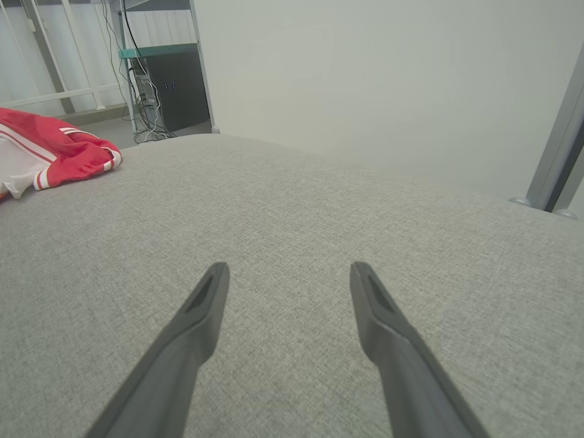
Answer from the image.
Prompt: Give the depth of the surface at x=577, y=193 relative to the camera. (Unit: inches) Round it.
Response: 19

Prompt: how about the grey post located at x=575, y=115, is it farther than 10 in from the camera
Return a boolean.
Response: True

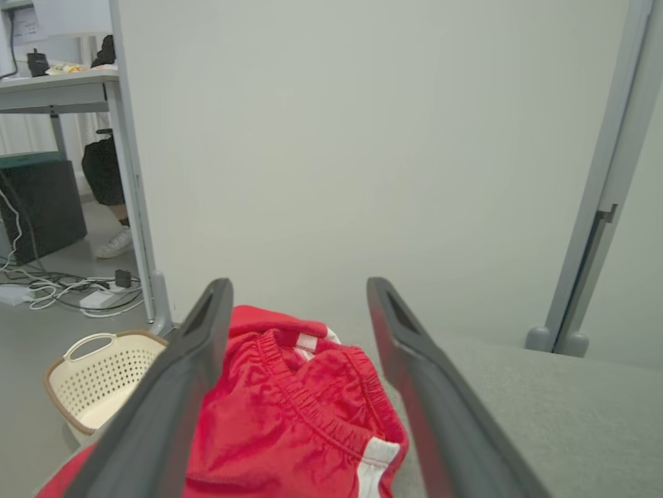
Prompt: Give the depth of the desk located at x=23, y=90 relative to the camera. (Unit: inches) Round it.
Response: 37

Prompt: how about the surface at x=448, y=221, is it farther than 20 in from the camera
Return a boolean.
Response: True

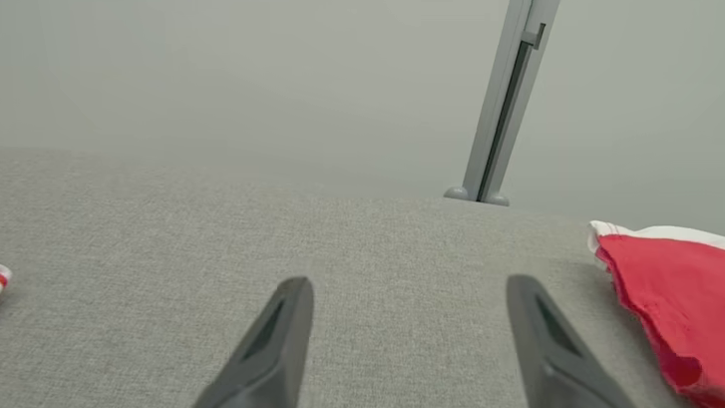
Prompt: Give the depth of the surface at x=630, y=198 relative to the camera. (Unit: inches) Round it.
Response: 31

Prompt: how about the surface at x=705, y=358, is it farther than 20 in from the camera
Return a boolean.
Response: False

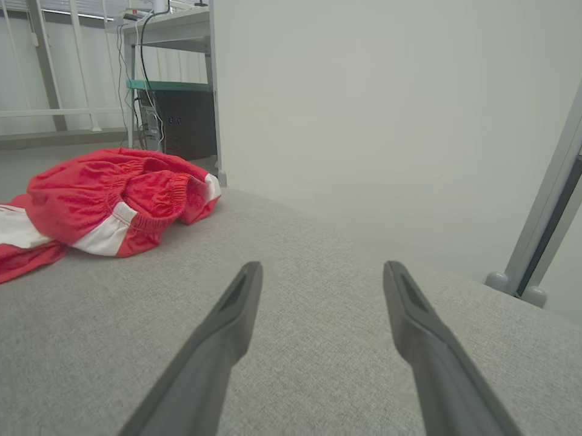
Prompt: Give the depth of the garment located at x=86, y=212 relative to the camera. (Unit: inches) Round it.
Response: 12

Prompt: how about the surface at x=364, y=320, is it farther than 5 in from the camera
Return a boolean.
Response: True

